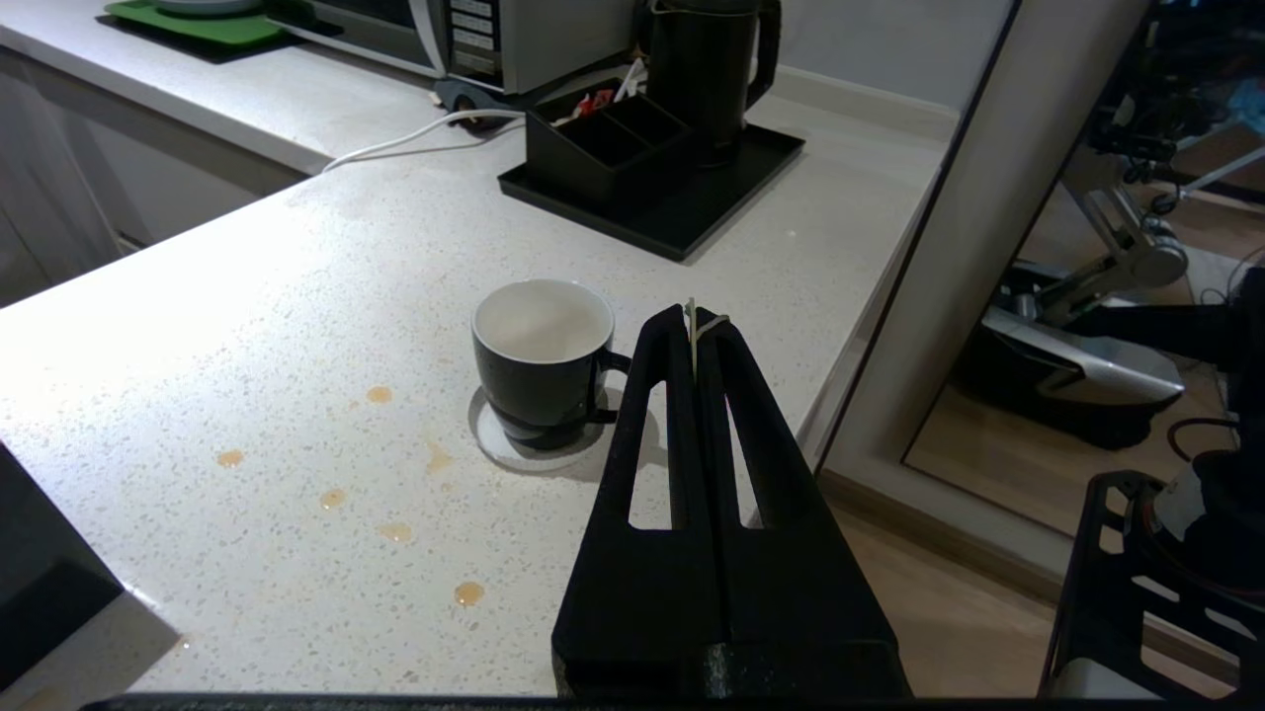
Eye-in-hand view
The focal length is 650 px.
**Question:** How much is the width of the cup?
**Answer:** 0.089 meters

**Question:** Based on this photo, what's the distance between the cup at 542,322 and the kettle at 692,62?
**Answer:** 0.455 meters

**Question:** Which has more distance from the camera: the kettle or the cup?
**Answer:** the kettle

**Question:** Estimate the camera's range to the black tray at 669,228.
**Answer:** 0.687 meters

